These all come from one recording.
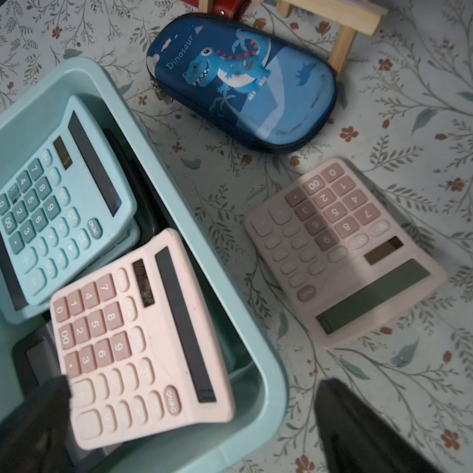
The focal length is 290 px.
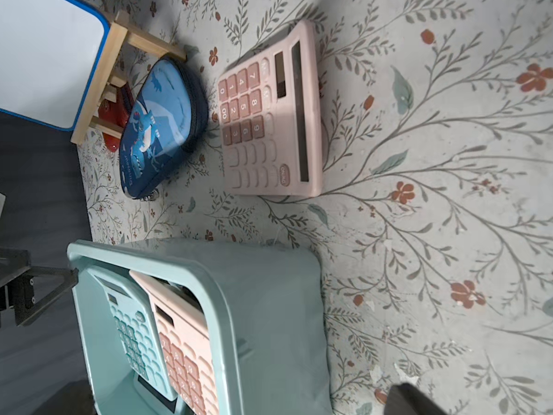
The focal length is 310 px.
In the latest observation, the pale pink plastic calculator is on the left.
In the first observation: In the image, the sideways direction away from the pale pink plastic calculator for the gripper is left.
